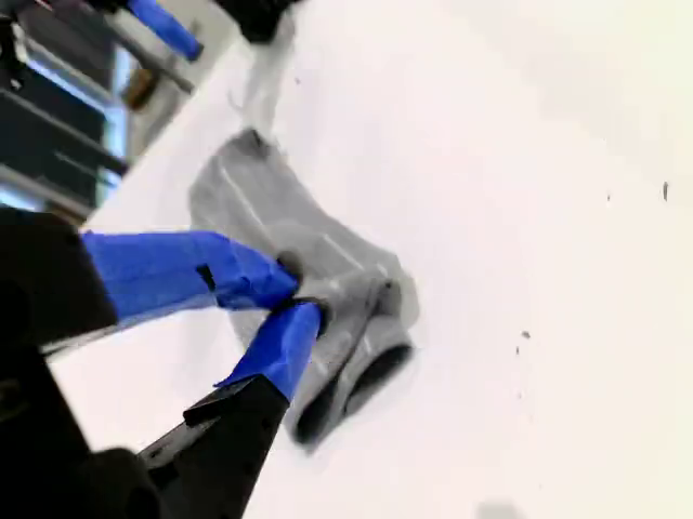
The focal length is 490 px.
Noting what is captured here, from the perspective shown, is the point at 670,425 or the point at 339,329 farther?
the point at 339,329

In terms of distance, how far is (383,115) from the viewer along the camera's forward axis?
14.87 inches

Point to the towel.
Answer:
[249, 205]

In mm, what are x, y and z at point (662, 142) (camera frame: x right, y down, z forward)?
(142, -53, 223)

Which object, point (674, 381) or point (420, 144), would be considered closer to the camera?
point (674, 381)

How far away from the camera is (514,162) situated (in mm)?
276

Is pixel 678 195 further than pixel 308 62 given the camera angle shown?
No

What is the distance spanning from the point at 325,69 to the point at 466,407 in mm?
351

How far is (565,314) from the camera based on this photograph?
0.739ft

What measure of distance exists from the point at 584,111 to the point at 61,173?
9.144 feet

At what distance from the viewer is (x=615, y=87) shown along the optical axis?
9.83 inches

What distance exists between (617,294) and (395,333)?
0.112 metres

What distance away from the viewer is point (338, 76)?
1.465 ft

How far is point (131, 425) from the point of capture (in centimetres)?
45.1

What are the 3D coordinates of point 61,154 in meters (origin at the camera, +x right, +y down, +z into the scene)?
(-1.513, -0.548, 2.571)

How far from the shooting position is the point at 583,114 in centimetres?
25.7

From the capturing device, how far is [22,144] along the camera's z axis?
96.64 inches

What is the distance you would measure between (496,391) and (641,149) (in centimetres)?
13.2
